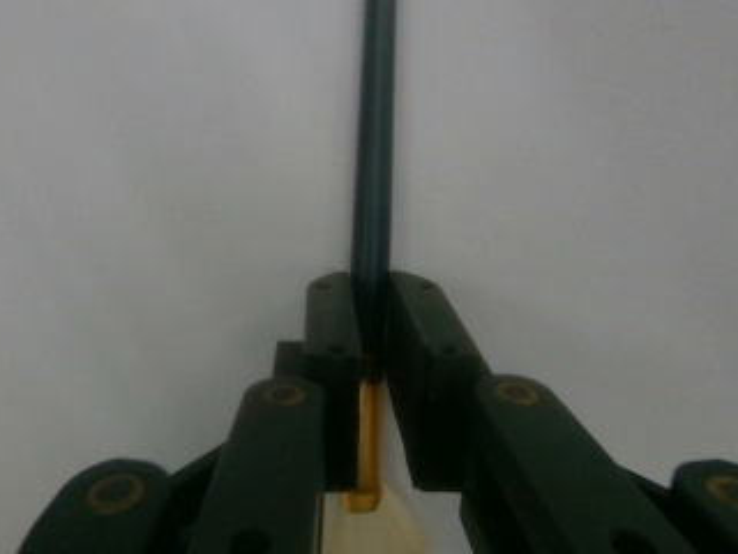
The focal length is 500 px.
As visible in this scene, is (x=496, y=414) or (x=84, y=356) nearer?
(x=496, y=414)

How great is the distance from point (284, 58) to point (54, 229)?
6.9 centimetres

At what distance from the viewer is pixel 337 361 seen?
0.233ft

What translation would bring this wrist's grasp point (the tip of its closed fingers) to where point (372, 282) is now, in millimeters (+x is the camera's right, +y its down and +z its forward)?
(2, -5, -13)

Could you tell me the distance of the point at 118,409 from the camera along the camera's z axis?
0.390 feet

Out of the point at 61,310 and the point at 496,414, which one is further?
the point at 61,310

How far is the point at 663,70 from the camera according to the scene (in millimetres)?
113

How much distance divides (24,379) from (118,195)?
0.05m

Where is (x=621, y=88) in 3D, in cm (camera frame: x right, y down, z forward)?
(5.4, -4.1, 11.4)

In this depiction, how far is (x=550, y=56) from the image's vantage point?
0.11 m

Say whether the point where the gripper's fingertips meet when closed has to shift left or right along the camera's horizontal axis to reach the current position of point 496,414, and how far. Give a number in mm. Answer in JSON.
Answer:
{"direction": "right", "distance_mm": 18}

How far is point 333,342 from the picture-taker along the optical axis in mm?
74

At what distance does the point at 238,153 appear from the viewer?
114 millimetres

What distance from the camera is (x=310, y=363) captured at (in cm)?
7.1

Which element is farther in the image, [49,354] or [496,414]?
[49,354]

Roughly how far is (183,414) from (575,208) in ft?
0.34

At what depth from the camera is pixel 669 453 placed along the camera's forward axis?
121 millimetres

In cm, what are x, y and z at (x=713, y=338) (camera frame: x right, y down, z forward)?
(7.6, 1.4, 11.9)

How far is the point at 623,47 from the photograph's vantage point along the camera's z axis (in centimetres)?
11.3

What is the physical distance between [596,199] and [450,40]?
0.05 meters

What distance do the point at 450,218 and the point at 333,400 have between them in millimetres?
59

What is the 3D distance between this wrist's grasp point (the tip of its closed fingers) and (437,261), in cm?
2.0

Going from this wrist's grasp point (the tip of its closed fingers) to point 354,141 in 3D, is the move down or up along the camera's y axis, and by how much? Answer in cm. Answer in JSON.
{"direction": "up", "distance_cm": 3.7}

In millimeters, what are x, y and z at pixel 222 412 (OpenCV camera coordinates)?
(-36, 33, 119)

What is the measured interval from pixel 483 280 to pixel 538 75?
4.7cm
